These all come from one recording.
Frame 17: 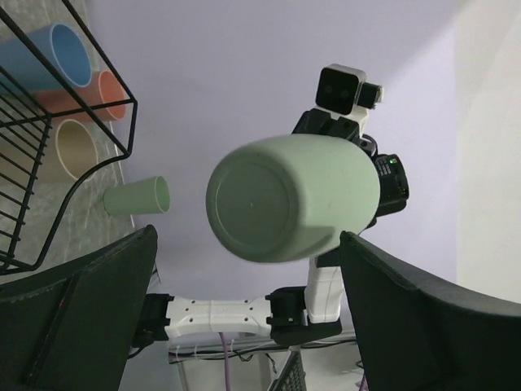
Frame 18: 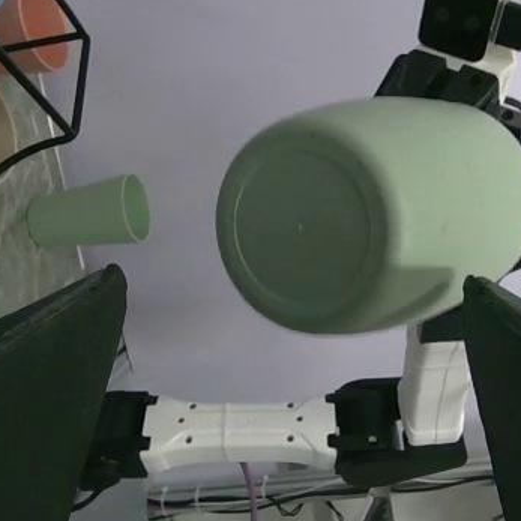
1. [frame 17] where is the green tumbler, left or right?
left
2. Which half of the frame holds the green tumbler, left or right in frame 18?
left
